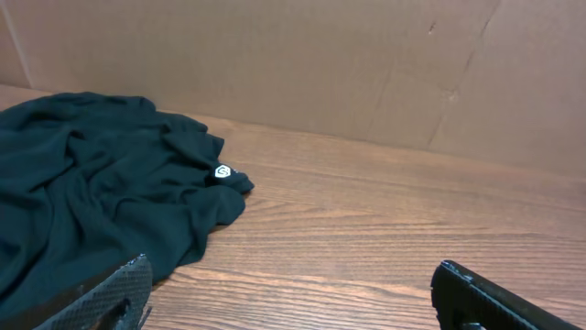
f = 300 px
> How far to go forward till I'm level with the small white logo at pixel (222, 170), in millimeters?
257 mm.
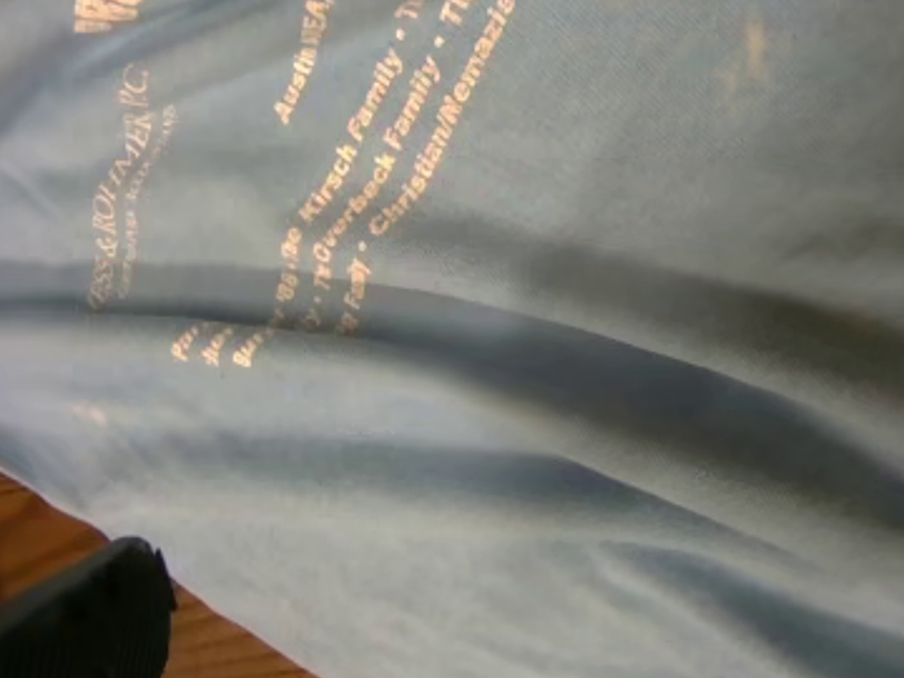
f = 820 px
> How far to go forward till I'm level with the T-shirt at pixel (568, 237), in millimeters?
88 mm.
